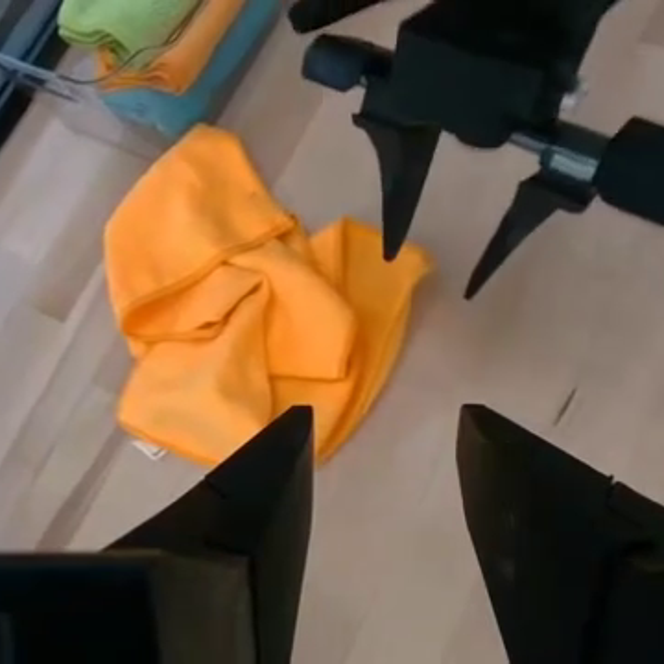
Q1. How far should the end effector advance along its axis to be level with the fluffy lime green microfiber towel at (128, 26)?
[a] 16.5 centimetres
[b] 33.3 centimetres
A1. b

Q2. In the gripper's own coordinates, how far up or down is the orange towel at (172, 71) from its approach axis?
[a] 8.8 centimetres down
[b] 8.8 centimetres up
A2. b

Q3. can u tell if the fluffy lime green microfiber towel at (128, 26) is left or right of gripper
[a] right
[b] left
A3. b

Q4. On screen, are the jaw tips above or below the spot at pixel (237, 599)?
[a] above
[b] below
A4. a

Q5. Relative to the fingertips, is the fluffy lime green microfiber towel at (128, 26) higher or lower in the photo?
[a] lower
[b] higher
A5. b

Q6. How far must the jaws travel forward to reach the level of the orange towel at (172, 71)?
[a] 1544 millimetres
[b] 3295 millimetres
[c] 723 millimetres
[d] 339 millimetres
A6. d

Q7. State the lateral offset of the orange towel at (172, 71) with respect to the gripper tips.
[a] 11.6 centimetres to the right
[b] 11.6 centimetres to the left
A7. b

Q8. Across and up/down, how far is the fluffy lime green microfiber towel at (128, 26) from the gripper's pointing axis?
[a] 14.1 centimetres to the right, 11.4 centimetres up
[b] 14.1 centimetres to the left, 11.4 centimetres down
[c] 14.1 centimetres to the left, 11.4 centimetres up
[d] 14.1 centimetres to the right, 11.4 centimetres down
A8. c

